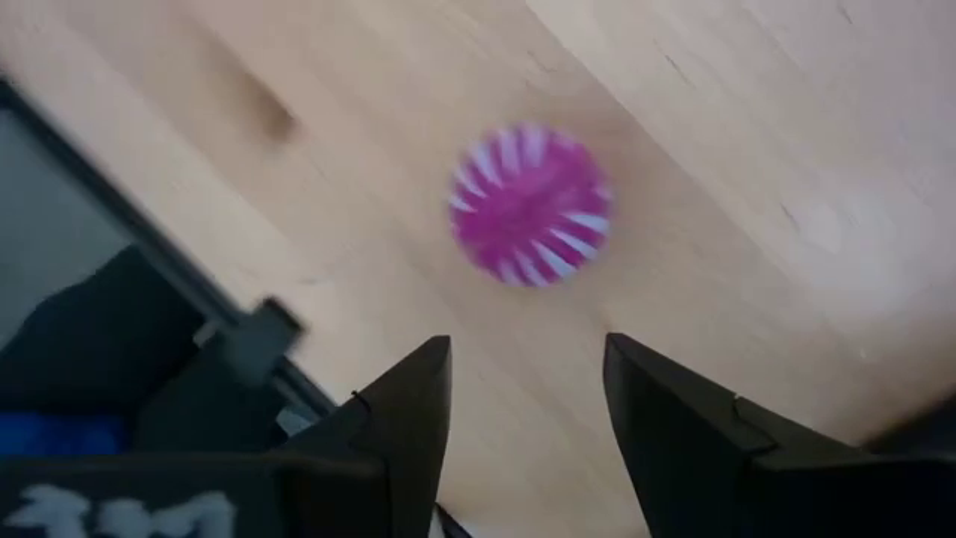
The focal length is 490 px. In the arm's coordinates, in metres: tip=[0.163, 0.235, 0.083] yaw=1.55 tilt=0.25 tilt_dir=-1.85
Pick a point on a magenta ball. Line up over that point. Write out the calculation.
Magenta ball: pixel (529, 202)
Going straight down, the gripper lands at: (552, 279)
Gap right in the image ≈ -0.009 m
Gap up in the image ≈ 0.026 m
Image right, in the arm's axes = (cos(yaw), sin(yaw)) = (cos(1.55), sin(1.55)) = (0.021, 1.000)
Image up, in the arm's axes = (-sin(yaw), cos(yaw)) = (-1.000, 0.021)
Move = gap right × image right + gap up × image up = -0.009 × (0.021, 1.000) + 0.026 × (-1.000, 0.021) = (-0.026, -0.008) m
New position = tip + move = (0.163, 0.235) + (-0.026, -0.008) = (0.137, 0.227) m
Length of the move = √((-0.026)² + (-0.008)²) = 0.027 m
Already lined up (within 0.02 m)? 0.027 ≥ 0.02, so no
